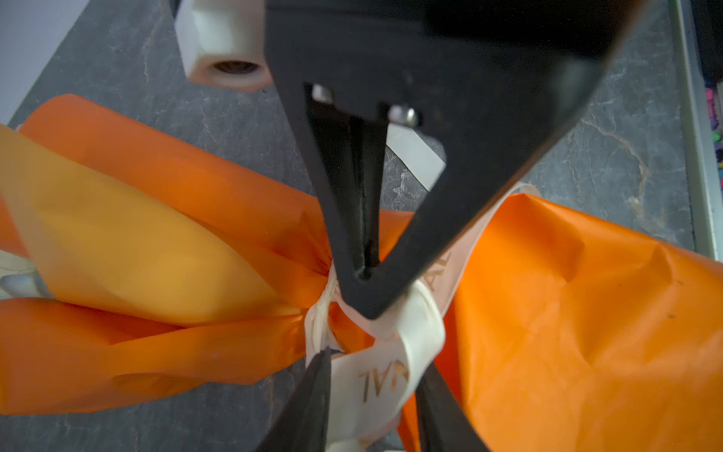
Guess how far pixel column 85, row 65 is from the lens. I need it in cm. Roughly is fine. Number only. 33
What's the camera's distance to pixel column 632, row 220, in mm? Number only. 176
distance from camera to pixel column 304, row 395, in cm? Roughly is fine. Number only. 7
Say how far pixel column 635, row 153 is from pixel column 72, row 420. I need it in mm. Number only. 473
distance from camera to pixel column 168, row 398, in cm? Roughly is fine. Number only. 19
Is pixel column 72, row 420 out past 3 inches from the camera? Yep.
